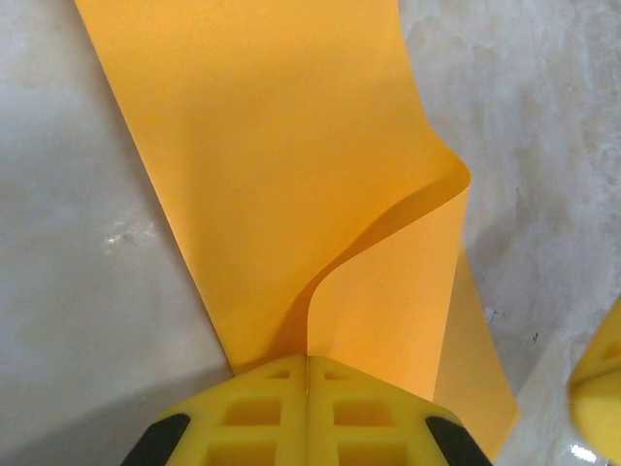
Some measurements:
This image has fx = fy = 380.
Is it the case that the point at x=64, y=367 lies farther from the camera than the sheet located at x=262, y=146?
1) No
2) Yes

1

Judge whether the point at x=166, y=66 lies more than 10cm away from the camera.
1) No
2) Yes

1

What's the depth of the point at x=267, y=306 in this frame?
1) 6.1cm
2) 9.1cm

2

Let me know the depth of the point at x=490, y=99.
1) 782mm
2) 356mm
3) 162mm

3

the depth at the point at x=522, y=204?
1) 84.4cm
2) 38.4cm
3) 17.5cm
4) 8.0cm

3

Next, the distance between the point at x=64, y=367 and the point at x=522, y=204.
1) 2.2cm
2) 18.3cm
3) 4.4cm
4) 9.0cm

2

